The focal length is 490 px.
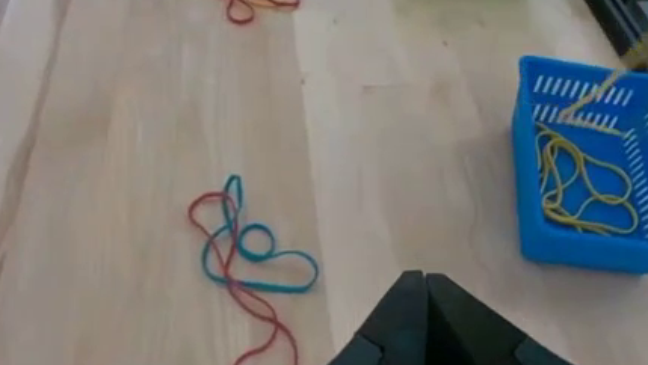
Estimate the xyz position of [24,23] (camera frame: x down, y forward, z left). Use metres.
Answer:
(-0.128, 0.431, 0.240)

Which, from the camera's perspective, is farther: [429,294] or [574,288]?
[574,288]

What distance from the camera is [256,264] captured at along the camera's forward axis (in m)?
0.309

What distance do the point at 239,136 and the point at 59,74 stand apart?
0.149 m

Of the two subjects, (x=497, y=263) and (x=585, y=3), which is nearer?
(x=497, y=263)

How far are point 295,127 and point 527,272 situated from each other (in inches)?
7.74

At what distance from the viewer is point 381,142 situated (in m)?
0.369

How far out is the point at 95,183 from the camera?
1.120 ft

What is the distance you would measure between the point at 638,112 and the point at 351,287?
259 millimetres

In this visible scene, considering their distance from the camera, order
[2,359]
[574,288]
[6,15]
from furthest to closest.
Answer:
[6,15], [574,288], [2,359]

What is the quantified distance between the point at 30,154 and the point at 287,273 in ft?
0.641

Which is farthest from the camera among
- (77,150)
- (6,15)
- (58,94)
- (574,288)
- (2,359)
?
(6,15)

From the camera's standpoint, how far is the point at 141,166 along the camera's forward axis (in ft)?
1.147

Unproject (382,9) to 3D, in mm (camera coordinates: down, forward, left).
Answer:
(-161, 464, -56)

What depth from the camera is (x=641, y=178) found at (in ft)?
1.099

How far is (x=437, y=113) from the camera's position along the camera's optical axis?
38.9 centimetres

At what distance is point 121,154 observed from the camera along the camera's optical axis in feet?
1.166

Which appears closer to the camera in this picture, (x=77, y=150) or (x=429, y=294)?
(x=429, y=294)

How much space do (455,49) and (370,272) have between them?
23.6 centimetres

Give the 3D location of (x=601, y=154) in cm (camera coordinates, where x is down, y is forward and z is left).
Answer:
(-2.2, 36.2, -21.8)

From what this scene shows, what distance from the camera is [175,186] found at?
0.341m

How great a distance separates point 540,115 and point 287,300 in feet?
0.792

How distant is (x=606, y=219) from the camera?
329 millimetres
